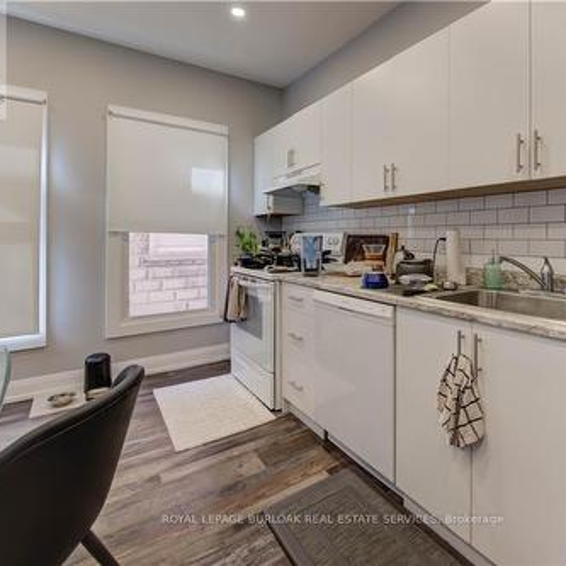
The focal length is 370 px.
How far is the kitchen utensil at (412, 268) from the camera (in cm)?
212.7
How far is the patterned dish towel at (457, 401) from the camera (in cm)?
129.9
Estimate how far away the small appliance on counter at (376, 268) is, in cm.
267.0
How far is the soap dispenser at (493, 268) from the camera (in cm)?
193.6
